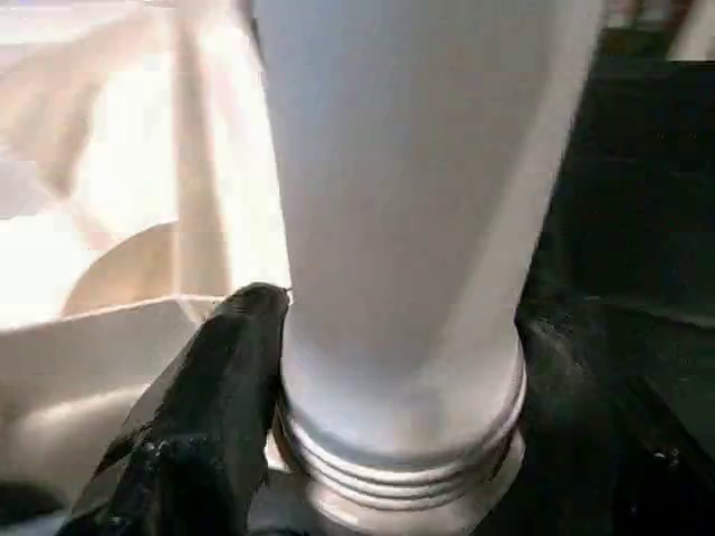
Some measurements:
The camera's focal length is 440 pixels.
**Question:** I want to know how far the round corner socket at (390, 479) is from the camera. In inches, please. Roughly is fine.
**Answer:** 3in

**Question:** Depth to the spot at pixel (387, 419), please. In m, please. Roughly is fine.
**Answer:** 0.07m

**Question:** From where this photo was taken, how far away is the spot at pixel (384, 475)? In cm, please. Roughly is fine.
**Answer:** 8cm

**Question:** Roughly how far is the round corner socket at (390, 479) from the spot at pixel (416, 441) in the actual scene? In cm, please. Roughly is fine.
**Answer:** 1cm

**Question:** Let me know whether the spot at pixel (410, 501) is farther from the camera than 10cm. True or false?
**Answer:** false

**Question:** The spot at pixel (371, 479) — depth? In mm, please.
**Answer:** 79mm

